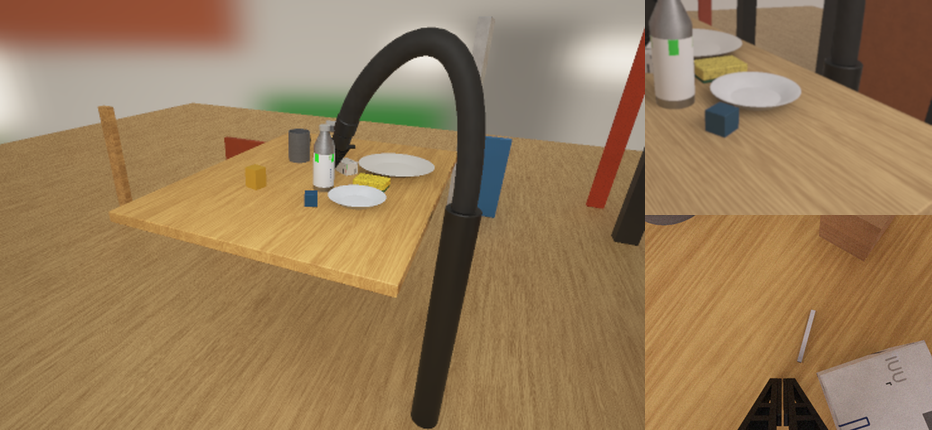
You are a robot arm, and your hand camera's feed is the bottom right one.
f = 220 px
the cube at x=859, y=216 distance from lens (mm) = 108
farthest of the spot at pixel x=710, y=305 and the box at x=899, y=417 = spot at pixel x=710, y=305
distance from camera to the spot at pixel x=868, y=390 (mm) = 86
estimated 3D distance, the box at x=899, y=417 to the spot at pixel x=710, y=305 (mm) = 118
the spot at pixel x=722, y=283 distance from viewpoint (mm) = 143
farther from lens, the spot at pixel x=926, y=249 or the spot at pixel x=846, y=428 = spot at pixel x=926, y=249
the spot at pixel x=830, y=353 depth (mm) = 128
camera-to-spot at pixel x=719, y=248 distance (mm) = 148
